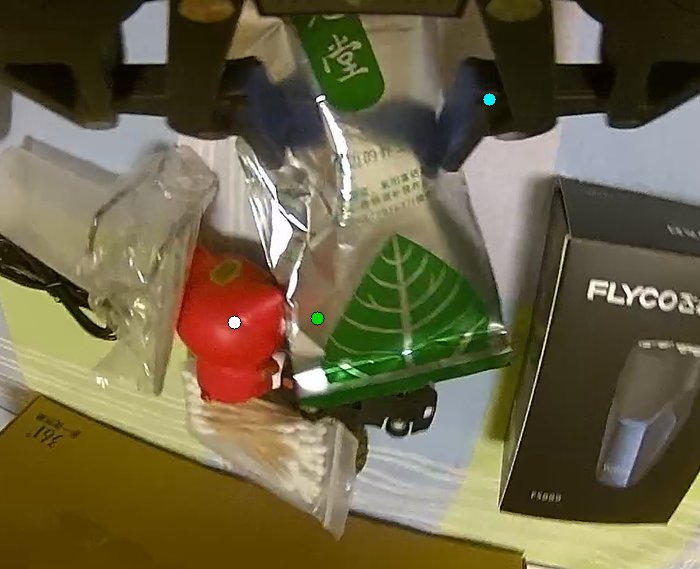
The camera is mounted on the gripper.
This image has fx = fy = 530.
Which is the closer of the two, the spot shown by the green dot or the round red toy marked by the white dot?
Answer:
spot shown by the green dot
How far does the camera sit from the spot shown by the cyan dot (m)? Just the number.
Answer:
0.090
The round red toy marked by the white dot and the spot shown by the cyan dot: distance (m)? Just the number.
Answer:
0.126
